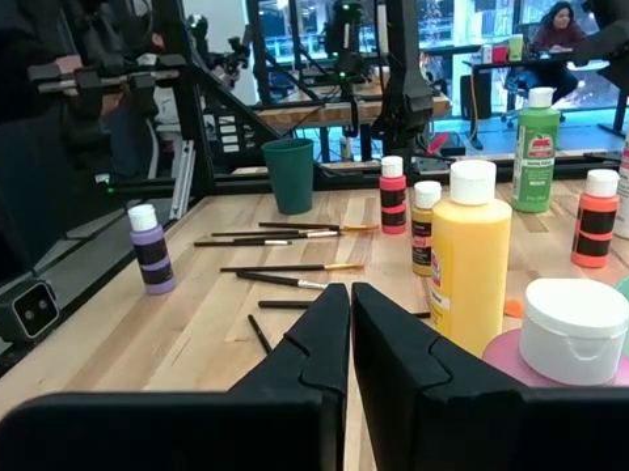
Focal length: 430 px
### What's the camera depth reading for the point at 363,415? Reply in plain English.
The camera sees the point at 363,415 at a depth of 0.301 metres.

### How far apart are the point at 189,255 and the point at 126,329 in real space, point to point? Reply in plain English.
The segment joining the point at 189,255 and the point at 126,329 has a length of 0.163 metres.

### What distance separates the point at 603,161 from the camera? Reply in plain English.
The range from the camera to the point at 603,161 is 0.711 metres.

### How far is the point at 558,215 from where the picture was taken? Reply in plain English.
From where the picture was taken, the point at 558,215 is about 0.573 metres away.

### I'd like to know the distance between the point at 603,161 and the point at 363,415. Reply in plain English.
In the real scene, the point at 603,161 and the point at 363,415 are separated by 0.662 metres, point to point.

